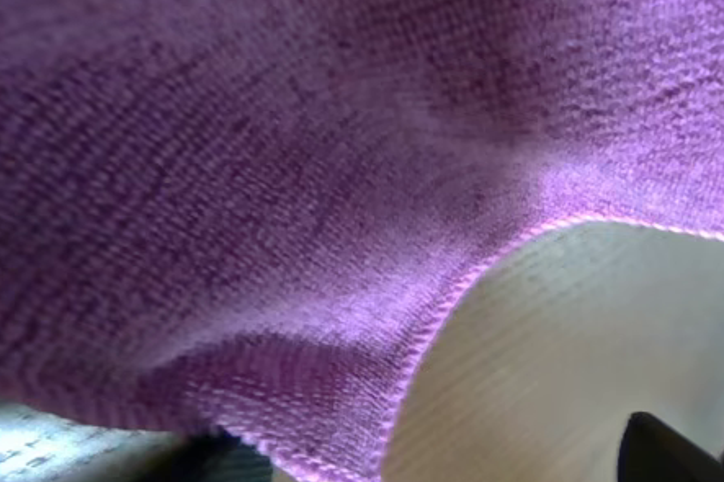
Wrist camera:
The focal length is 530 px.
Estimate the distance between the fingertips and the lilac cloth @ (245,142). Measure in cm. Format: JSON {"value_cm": 5.9}
